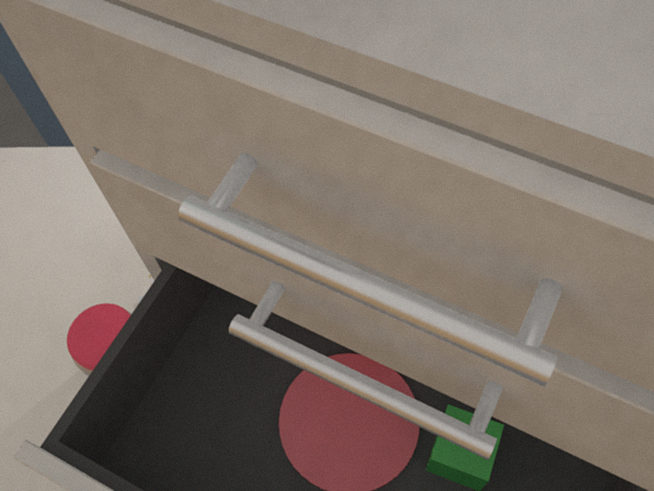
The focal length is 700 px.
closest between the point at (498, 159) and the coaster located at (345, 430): point at (498, 159)
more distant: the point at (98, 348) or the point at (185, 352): point at (98, 348)
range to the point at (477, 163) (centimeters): 21.4
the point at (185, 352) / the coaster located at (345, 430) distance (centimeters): 13.5
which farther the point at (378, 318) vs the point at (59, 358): point at (59, 358)
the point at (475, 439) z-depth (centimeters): 33.0
